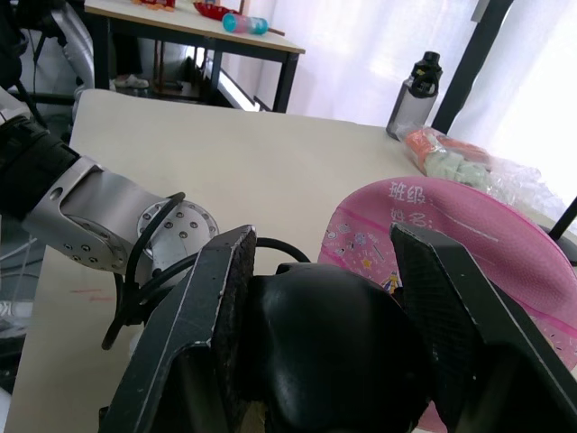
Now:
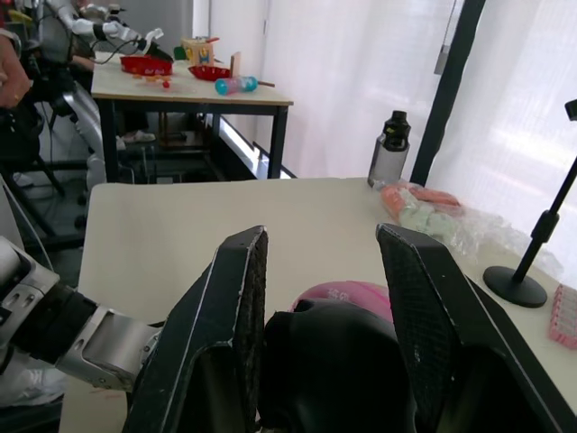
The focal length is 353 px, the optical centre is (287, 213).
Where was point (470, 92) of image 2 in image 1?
[508, 43]
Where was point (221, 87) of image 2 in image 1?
[229, 23]
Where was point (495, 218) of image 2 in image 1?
[531, 172]
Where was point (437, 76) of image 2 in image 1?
[473, 23]
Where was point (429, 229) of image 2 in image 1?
[461, 175]
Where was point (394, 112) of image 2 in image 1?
[426, 53]
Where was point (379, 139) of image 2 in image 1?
[405, 82]
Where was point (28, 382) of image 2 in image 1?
out of view
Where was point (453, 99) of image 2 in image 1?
[487, 51]
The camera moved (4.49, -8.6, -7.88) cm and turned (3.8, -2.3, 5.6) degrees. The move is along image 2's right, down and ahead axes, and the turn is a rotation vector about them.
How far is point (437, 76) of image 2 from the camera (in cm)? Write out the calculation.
In image 1: (473, 23)
Lens distortion: small
Corrected for the turn = (473, 23) rotated by (-3.8, 2.3, -5.6) degrees = (466, 31)
Disparity in y = 31 - 76 = -45 px
Pixels from centre = 31 - 213 = -182 px
Depth = (focal length * move down - pixels from centre * move ahead) / disparity = (353 * (-8.6) - (-182) * (-7.88)) / (-45) = (-3035.8 - 1434.16) / (-45) = -4469.96 / (-45) = 99.3 cm
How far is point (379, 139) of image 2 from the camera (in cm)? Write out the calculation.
In image 1: (405, 82)
Lens distortion: small
Corrected for the turn = (405, 82) rotated by (-3.8, 2.3, -5.6) degrees = (406, 95)
Disparity in y = 95 - 139 = -44 px
Pixels from centre = 95 - 213 = -118 px
Depth = (focal length * move down - pixels from centre * move ahead) / disparity = (353 * (-8.6) - (-118) * (-7.88)) / (-44) = (-3035.8 - 929.84) / (-44) = -3965.64 / (-44) = 90.1 cm
